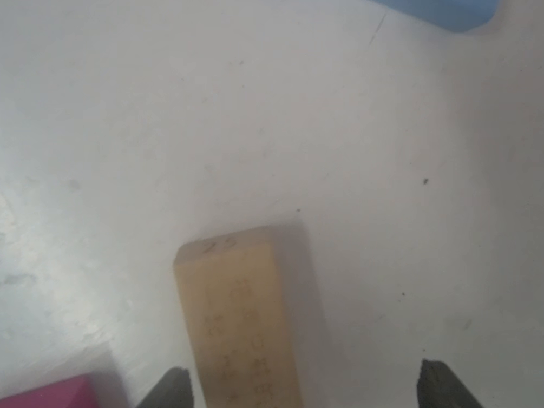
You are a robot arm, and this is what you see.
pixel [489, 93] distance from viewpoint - 4.2 inches
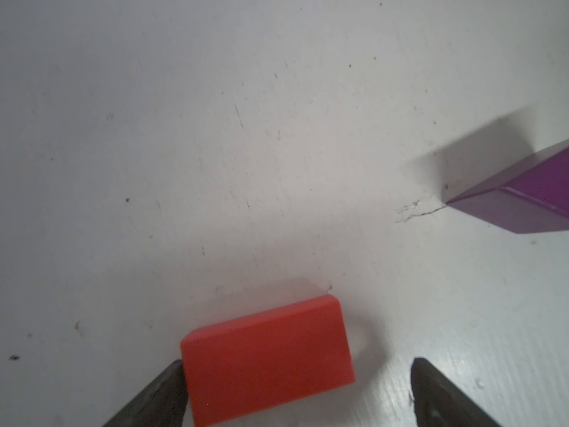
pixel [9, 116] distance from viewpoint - 3.9 inches
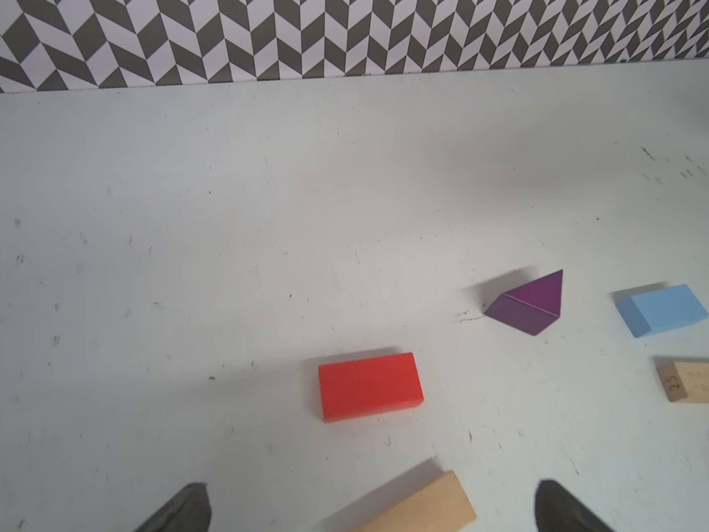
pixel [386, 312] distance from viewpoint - 9.2 inches
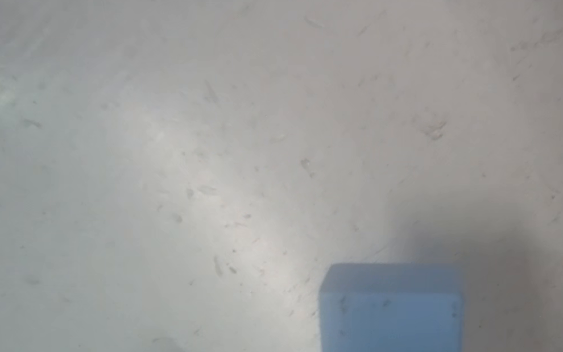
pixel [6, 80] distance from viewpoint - 5.0 inches
